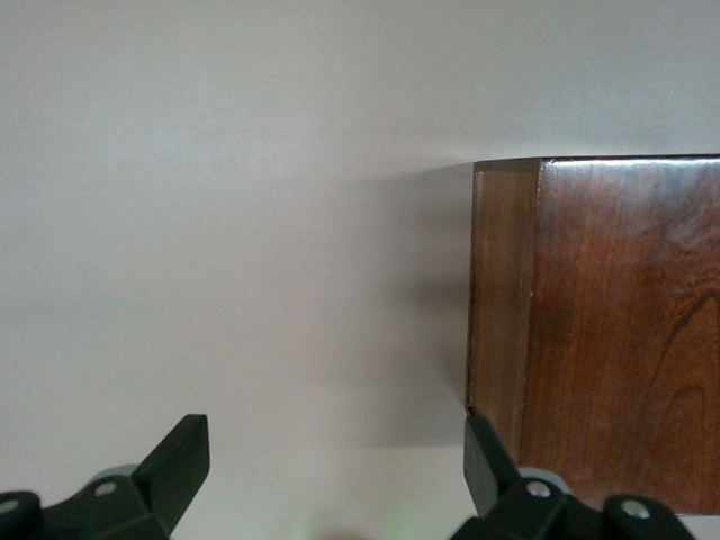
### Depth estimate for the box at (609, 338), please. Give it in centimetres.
38.2 centimetres

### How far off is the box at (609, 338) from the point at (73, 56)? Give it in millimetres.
670 millimetres

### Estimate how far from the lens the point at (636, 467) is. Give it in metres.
0.413 metres

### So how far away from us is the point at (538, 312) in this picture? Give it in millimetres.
377 millimetres

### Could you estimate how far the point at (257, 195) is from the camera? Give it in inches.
22.3 inches

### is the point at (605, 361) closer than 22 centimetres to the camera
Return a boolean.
false

